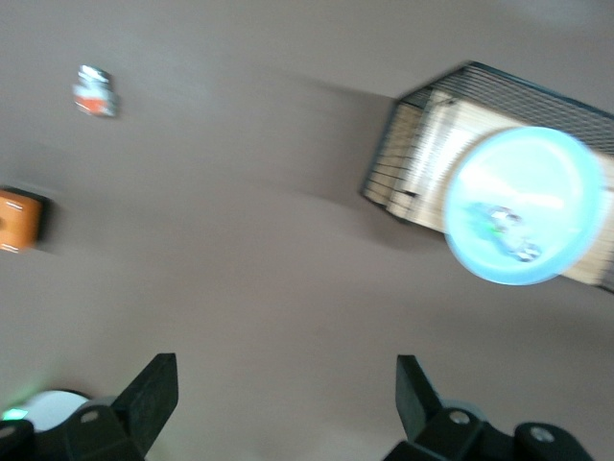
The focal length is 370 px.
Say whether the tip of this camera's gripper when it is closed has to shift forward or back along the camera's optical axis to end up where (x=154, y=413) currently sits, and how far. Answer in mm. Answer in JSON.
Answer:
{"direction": "back", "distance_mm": 35}

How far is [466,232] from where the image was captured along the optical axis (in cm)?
44.8

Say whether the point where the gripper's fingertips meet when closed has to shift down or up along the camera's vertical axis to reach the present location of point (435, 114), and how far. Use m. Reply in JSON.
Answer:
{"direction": "up", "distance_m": 0.198}

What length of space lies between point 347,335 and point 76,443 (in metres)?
0.584

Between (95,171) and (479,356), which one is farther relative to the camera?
(479,356)

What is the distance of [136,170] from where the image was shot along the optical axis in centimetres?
58.2

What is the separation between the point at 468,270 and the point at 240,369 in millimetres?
433

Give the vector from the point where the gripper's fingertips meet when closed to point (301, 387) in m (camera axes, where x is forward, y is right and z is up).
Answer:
(0.505, -0.005, -0.213)

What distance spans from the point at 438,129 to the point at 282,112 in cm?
24.7

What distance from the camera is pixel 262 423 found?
0.683m

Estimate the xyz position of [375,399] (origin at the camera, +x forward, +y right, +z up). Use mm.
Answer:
(677, 120, -301)

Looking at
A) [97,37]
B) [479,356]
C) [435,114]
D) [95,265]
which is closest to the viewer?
[435,114]

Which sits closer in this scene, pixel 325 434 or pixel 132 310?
pixel 132 310

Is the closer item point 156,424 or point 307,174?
point 156,424

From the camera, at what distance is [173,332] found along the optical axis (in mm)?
642

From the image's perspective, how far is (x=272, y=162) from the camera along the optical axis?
23.01 inches

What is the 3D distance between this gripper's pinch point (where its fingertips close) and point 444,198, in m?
0.343

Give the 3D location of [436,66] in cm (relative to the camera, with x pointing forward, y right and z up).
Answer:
(55.9, 19.1, 25.4)

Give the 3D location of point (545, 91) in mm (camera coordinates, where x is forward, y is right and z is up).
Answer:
(338, 216, 131)

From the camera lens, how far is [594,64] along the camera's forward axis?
56.4 cm

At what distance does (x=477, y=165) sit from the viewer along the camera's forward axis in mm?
429

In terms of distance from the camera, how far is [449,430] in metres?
0.099

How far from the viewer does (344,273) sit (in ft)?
2.051

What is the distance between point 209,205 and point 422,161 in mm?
337

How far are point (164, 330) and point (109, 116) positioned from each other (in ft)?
1.177

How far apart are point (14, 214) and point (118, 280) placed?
17.3 cm

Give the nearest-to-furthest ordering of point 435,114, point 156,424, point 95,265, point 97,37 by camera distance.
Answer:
point 156,424
point 435,114
point 97,37
point 95,265
